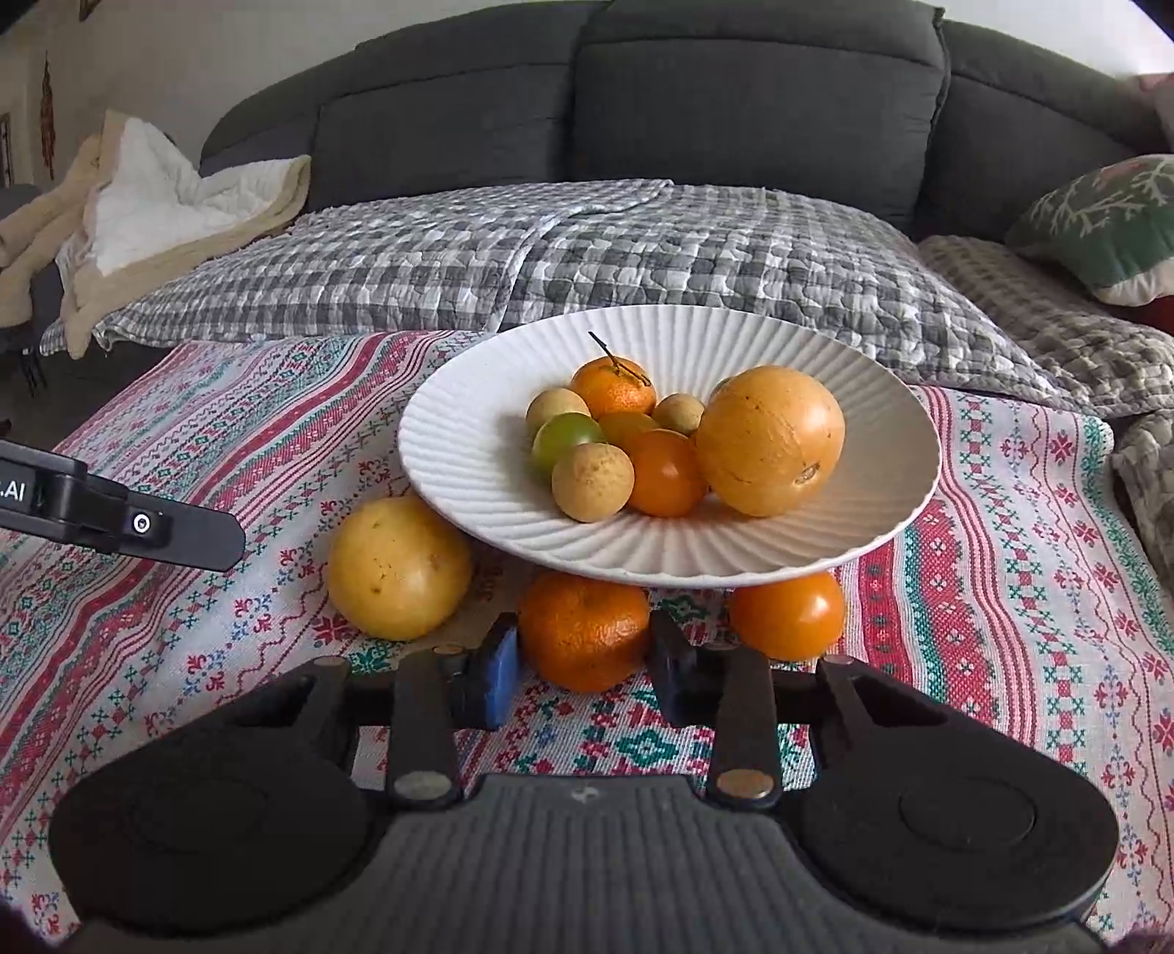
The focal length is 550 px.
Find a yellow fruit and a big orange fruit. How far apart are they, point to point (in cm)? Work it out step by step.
Yellow fruit: at (397, 568), depth ~ 15.4 cm
Big orange fruit: at (770, 440), depth ~ 15.7 cm
Difference in the image plane ~ 11.7 cm
Depth difference = 15.7 - 15.4 = 0.3 cm
Total distance = sqrt(difference in the image plane**2 + depth difference**2) = sqrt(11.7**2 + 0.3**2) = 11.7 cm
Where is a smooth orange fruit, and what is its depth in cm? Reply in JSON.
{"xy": [789, 613], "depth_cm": 14.4}
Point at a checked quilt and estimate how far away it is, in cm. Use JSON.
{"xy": [550, 241], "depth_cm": 36.8}
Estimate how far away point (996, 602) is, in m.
0.152
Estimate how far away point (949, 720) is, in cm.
6.1
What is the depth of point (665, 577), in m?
0.126
